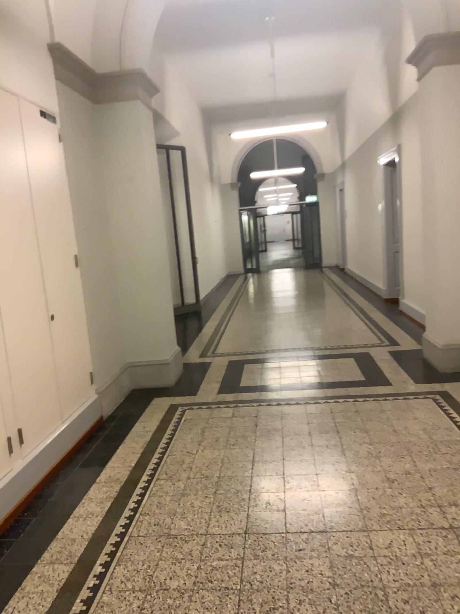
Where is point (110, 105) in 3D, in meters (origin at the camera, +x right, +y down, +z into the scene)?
(-1.09, -1.79, 4.72)

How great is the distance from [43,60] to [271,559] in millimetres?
3496

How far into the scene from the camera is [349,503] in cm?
276

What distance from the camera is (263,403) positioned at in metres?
4.45

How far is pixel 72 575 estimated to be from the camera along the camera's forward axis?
235 centimetres

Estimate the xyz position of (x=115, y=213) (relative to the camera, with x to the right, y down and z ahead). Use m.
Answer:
(-1.08, -0.82, 4.85)

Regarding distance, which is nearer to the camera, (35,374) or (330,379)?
(35,374)

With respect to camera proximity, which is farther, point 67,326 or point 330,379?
point 330,379

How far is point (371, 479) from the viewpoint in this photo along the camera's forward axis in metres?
3.00

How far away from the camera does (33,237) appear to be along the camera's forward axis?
3.34 meters

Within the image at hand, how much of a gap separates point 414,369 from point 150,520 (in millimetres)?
3121

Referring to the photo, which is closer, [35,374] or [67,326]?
[35,374]

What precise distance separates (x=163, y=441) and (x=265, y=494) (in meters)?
1.10

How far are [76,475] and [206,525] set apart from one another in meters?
1.10

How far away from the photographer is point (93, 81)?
183 inches

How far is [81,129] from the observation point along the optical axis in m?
4.39

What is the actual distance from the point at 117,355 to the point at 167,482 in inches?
80.4

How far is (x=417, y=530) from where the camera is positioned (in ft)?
8.18

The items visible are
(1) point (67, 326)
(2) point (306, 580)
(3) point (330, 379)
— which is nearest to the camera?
(2) point (306, 580)

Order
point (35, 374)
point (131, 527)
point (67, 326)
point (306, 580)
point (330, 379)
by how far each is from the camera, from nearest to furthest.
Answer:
point (306, 580) → point (131, 527) → point (35, 374) → point (67, 326) → point (330, 379)

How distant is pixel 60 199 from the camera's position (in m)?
3.80

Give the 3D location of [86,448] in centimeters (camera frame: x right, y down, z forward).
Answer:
(-104, 108, 374)

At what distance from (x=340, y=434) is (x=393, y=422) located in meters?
0.44
